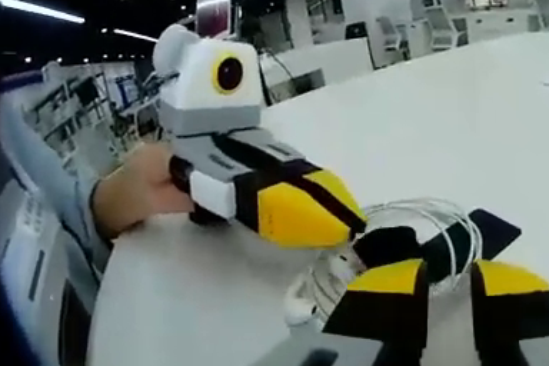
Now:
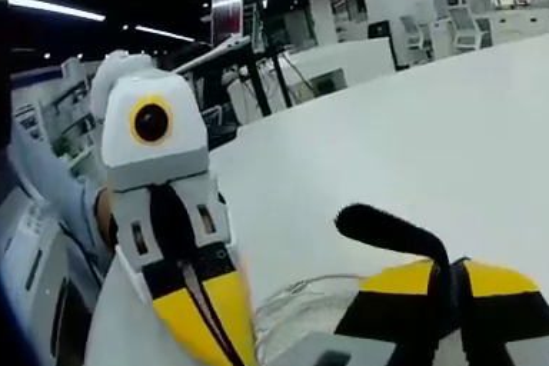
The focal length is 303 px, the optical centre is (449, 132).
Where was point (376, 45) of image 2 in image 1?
[354, 45]
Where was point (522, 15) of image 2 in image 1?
[498, 15]
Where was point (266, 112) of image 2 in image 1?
hidden
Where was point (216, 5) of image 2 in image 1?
[201, 4]
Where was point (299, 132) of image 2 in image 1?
[292, 123]
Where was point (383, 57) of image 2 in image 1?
[361, 58]
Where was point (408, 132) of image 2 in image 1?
[403, 118]
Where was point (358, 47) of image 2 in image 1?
[336, 48]
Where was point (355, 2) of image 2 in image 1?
[331, 3]
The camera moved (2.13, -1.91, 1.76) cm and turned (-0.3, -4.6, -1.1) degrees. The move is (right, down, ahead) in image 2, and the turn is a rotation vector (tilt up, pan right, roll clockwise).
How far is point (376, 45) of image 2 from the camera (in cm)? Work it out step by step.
In image 1: (354, 45)
Lens distortion: too large to triangulate
Depth by eye ≈ 204.9 cm
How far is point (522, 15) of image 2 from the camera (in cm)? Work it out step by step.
In image 1: (498, 15)
Lens distortion: too large to triangulate
Depth by eye ≈ 263.8 cm
